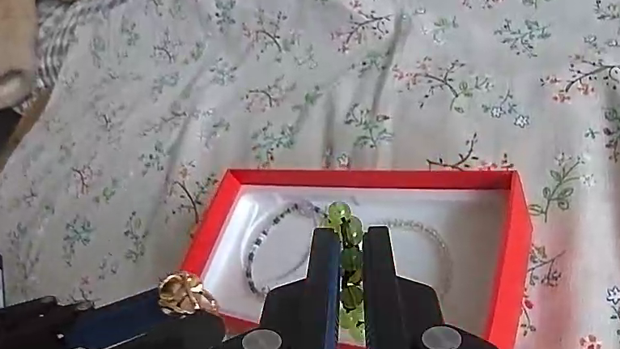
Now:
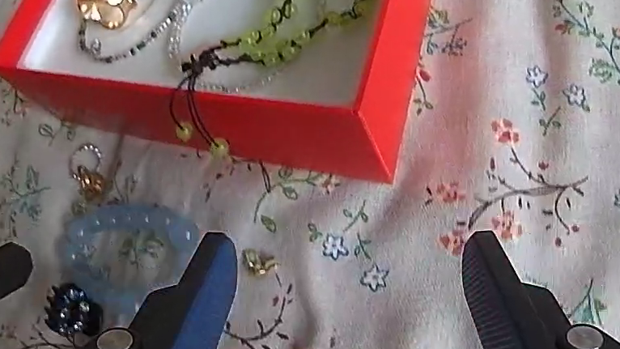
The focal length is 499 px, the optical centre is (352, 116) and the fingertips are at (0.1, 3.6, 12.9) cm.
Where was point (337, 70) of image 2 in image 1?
[465, 312]
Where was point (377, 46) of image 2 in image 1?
[497, 299]
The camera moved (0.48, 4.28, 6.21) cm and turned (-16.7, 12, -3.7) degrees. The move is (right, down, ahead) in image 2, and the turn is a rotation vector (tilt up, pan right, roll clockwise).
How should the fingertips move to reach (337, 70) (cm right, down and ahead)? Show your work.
In image 1: (465, 312)
Lens distortion: too large to triangulate
Estimated depth ≈ 15.5 cm
Right of the camera = (x − centre x) × depth ÷ focal length = (337 − 352) × 15.5 ÷ 499 = -0.5 cm
Down from the camera = (y − centre y) × depth ÷ focal length = (70 − 116) × 15.5 ÷ 499 = -1.4 cm
From the fingertips = (right, down, depth) − fingertips = (-0.5, -1.4, 15.5) − (0.1, 3.6, 12.9) = (-0.6, -5.0, 2.6) cm
Between the fingers? no
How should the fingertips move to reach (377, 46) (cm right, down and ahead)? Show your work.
In image 1: (497, 299)
Lens distortion: too large to triangulate
Estimated depth ≈ 13.5 cm
Right of the camera = (x − centre x) × depth ÷ focal length = (377 − 352) × 13.5 ÷ 499 = 0.7 cm
Down from the camera = (y − centre y) × depth ÷ focal length = (46 − 116) × 13.5 ÷ 499 = -1.9 cm
From the fingertips = (right, down, depth) − fingertips = (0.7, -1.9, 13.5) − (0.1, 3.6, 12.9) = (0.6, -5.5, 0.6) cm
Between the fingers? no
